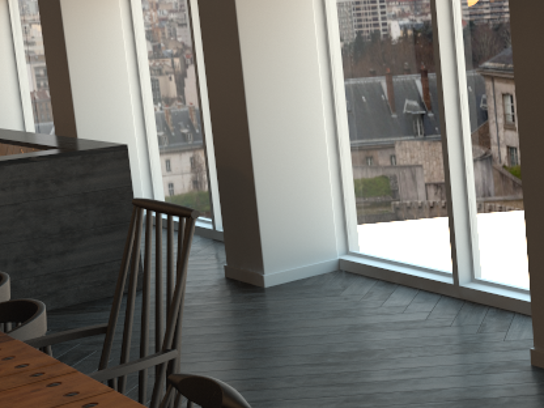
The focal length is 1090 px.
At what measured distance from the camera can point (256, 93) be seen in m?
6.41

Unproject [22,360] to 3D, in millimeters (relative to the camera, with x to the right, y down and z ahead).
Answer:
(-472, 319, 2638)

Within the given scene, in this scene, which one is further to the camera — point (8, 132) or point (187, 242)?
point (8, 132)

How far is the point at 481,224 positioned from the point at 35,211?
2382 mm

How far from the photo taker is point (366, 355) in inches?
196

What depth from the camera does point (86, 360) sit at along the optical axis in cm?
559

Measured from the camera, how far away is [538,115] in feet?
13.7

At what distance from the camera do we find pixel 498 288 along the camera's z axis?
5.49 m

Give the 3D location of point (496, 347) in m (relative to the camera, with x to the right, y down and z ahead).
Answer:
(0.92, 0.63, 4.78)

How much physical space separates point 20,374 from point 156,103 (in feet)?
21.4

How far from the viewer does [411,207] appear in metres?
6.12

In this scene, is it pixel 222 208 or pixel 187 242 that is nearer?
pixel 187 242

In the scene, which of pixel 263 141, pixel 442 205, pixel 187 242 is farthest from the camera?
pixel 263 141

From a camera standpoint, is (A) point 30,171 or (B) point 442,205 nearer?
(B) point 442,205

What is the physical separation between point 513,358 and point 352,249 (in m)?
2.27

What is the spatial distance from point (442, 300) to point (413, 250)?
21.3 inches

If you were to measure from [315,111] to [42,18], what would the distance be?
3.28 meters

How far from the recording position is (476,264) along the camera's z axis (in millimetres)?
5667

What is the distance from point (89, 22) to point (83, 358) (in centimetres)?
386

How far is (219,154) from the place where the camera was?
6786mm

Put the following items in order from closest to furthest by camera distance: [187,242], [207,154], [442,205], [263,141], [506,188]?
1. [187,242]
2. [506,188]
3. [442,205]
4. [263,141]
5. [207,154]

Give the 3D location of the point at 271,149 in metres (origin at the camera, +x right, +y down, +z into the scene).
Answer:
(0.00, -0.30, 6.47)

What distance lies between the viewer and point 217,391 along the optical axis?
8.12 ft
